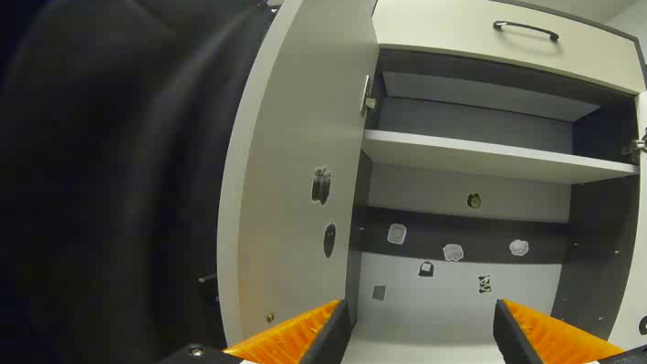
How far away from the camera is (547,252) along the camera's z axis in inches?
20.22

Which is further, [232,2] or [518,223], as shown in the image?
[232,2]

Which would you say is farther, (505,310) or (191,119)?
(191,119)

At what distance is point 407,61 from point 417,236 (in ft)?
1.378

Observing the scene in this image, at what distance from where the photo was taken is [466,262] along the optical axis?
577 millimetres

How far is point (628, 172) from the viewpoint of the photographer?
28.6 cm

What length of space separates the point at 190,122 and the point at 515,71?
2.376ft

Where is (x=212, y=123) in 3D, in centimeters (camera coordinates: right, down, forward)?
(-31.9, -17.3, 75.9)

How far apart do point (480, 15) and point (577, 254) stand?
0.605 metres

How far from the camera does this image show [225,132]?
0.809m

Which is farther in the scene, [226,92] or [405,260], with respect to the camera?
[226,92]

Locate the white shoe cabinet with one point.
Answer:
(478, 157)

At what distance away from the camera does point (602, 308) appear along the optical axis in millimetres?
306

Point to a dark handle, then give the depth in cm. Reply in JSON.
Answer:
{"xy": [526, 30], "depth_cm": 33.8}

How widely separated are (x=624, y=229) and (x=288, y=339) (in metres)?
0.567

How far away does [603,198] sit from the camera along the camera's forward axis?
375 millimetres

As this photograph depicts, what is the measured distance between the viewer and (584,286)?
38.3 cm

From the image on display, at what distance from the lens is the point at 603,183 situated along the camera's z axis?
379 mm

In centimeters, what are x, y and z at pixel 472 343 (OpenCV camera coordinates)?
(30.4, 43.6, 51.6)
